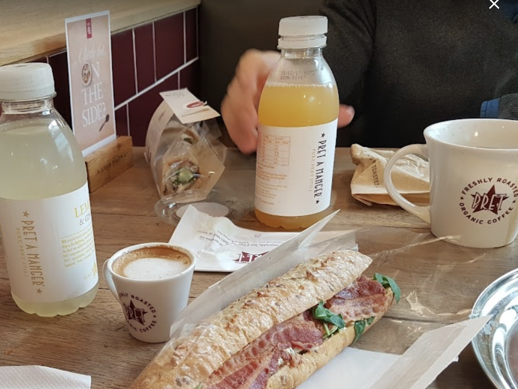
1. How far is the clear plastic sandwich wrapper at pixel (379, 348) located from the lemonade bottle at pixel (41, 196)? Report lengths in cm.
~24.2 centimetres
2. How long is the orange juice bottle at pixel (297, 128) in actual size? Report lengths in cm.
~17.3 centimetres
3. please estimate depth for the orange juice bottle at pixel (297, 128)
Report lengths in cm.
~65.1 centimetres
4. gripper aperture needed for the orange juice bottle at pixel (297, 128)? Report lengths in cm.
~6.2 centimetres
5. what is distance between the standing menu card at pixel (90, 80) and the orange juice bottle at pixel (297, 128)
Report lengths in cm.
~23.3 centimetres
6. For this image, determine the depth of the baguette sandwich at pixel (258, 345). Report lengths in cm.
~50.3 centimetres
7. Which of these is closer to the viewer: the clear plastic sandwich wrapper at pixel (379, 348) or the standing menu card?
The clear plastic sandwich wrapper
